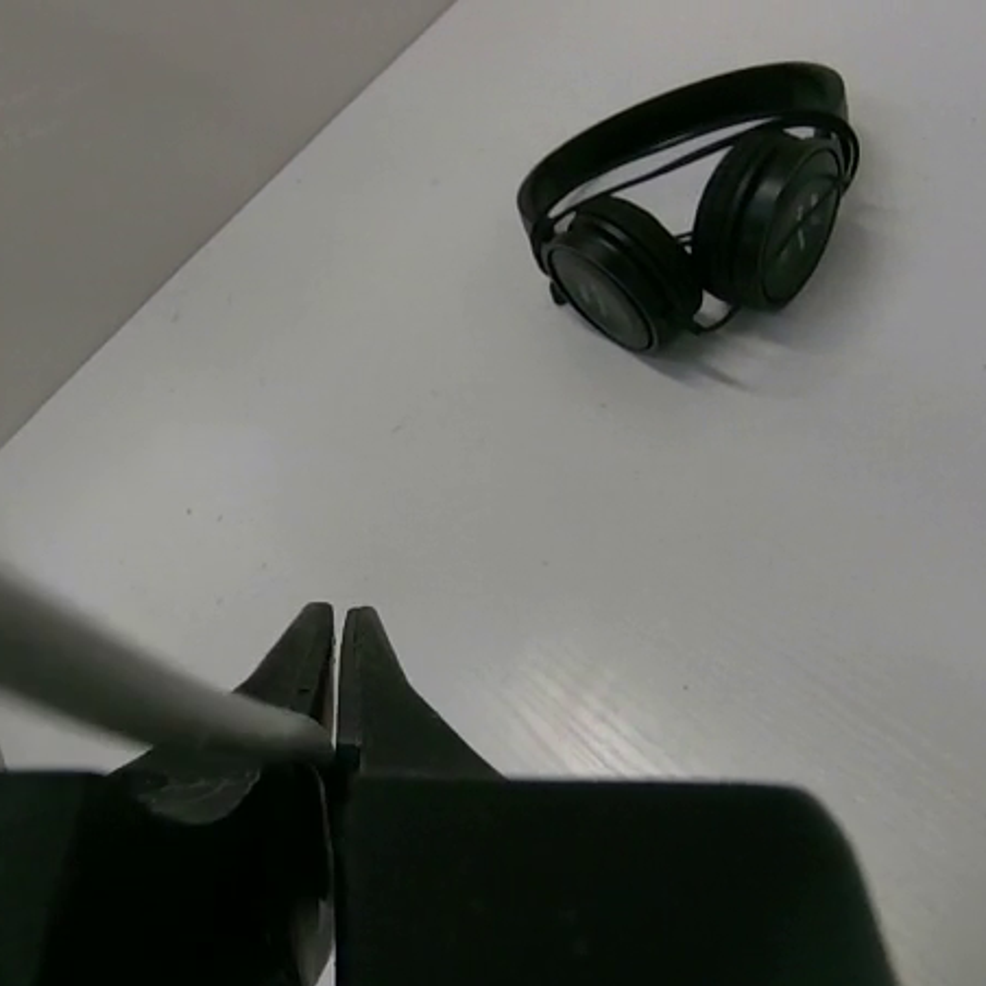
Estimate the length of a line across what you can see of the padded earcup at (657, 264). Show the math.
Actual size ≈ 6.4 cm
Edges: (586, 202), (702, 302)
Size in the image = √((702 − 586)² + (302 − 202)²) = 153 px
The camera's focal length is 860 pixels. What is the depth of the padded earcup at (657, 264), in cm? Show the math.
Depth = focal length × actual size ÷ size in the image = 860 × 6.4 ÷ 153 = 36.0 cm
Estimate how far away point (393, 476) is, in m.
0.422
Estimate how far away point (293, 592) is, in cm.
41.4
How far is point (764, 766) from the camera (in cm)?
27.5
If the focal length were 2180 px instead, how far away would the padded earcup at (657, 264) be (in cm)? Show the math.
Depth = focal length × actual size ÷ size in the image = 2180 × 6.4 ÷ 153 = 91.2 cm
